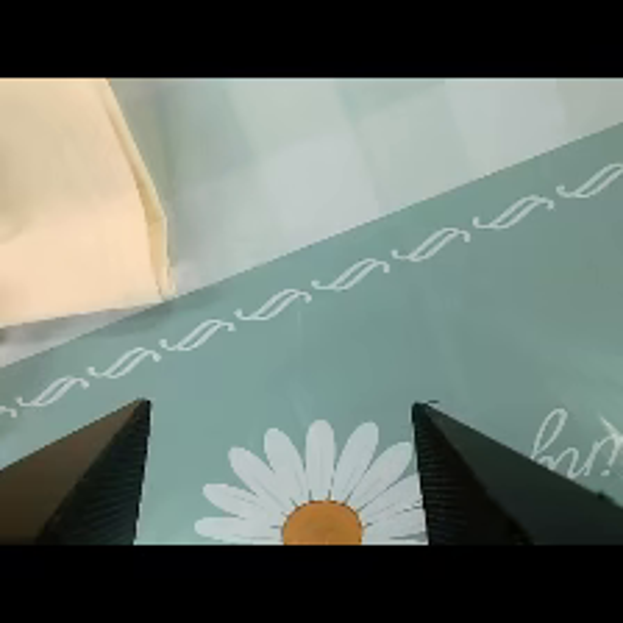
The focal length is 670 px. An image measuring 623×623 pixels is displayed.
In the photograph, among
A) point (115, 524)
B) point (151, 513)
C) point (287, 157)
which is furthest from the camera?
point (151, 513)

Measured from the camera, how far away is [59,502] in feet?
0.264

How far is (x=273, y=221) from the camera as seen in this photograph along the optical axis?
26.9cm

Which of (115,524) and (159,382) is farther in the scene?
(159,382)

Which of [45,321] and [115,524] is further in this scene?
[45,321]

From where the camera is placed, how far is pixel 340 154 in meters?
0.261

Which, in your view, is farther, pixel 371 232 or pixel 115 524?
pixel 371 232

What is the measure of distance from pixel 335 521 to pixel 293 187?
0.155 m

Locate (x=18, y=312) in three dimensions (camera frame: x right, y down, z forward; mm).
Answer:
(-114, -4, 281)

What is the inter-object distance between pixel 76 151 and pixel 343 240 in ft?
0.363

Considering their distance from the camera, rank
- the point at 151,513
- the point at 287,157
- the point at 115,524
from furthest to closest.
the point at 151,513, the point at 287,157, the point at 115,524

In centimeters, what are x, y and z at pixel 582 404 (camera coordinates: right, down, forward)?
(12.9, 3.7, 29.5)

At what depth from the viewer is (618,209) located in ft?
0.884

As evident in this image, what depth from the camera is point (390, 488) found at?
0.306 m

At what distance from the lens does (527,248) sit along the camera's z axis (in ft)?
0.898

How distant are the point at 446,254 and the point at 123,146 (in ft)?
0.445

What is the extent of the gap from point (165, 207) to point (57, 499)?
0.654ft

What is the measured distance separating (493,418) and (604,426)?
50 millimetres

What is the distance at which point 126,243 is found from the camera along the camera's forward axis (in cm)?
27.1

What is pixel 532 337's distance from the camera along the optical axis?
11.23 inches

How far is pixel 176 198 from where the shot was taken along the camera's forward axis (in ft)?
0.873

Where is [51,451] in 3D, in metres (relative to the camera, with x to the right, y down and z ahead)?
(-0.034, 0.018, 0.095)

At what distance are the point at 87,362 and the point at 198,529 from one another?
0.094 meters
